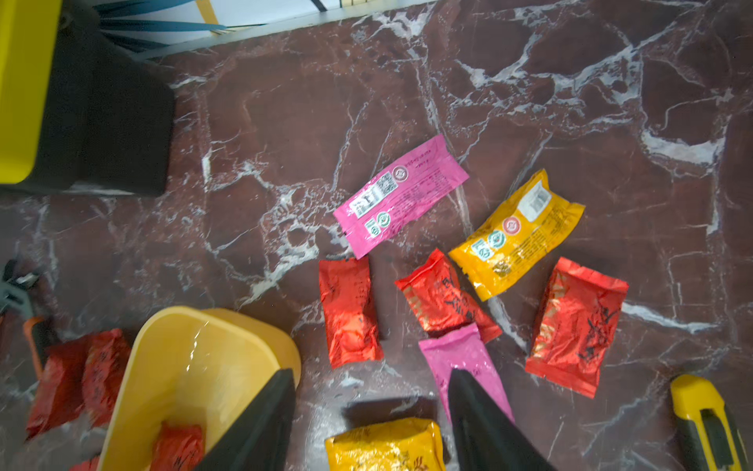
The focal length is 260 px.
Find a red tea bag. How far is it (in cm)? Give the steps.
Location: (584, 296)
Endpoints: (557, 383), (593, 270)
Size in pixels = √((593 − 557)² + (383 − 270)²) = 119 px
Real size ≈ 9.9 cm
Depth = focal length × real size ÷ size in pixels = 260 × 9.9 ÷ 119 = 21.6 cm
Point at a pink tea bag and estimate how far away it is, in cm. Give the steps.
Location: (417, 180)
Endpoints: (344, 233), (452, 157)
Size in pixels = √((452 − 344)² + (233 − 157)²) = 132 px
Real size ≈ 13.6 cm
Depth = focal length × real size ÷ size in pixels = 260 × 13.6 ÷ 132 = 26.8 cm
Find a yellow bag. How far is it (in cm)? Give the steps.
Location: (534, 219)
Endpoints: (469, 278), (560, 197)
Size in pixels = √((560 − 469)² + (278 − 197)²) = 122 px
Real size ≈ 11.0 cm
Depth = focal length × real size ÷ size in pixels = 260 × 11.0 ÷ 122 = 23.4 cm
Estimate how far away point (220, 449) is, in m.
0.06
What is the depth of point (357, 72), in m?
0.32
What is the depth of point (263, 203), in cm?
32.3
